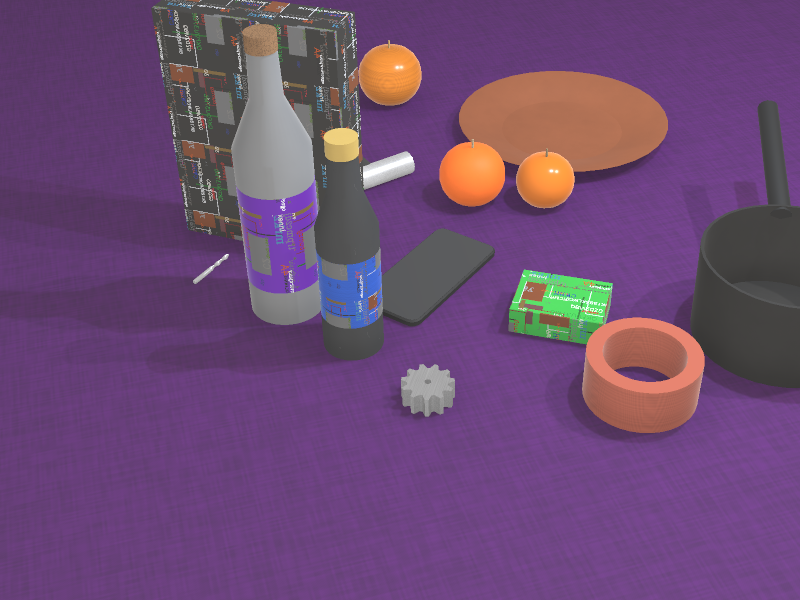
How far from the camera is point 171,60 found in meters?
1.155

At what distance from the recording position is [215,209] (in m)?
1.255

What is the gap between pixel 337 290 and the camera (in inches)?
41.42

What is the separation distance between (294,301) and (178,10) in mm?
309

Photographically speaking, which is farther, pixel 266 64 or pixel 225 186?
pixel 225 186

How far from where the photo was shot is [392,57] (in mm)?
1464

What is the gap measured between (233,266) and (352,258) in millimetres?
245

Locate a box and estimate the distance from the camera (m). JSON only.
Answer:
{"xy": [559, 306], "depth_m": 1.114}

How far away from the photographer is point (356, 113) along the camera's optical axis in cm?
116.4

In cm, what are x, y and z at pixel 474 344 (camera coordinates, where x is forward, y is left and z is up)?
(111.7, -7.3, -4.4)

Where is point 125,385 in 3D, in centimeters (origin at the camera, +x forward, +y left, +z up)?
(108.1, 26.2, -8.2)

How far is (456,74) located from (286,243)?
1.931ft

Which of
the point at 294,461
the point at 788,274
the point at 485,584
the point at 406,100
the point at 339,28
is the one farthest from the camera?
the point at 406,100

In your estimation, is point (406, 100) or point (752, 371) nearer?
point (752, 371)

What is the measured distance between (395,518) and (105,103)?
84.6 centimetres

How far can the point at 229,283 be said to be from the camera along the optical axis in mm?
1207

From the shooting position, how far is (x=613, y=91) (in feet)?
4.917

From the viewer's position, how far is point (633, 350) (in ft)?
3.521
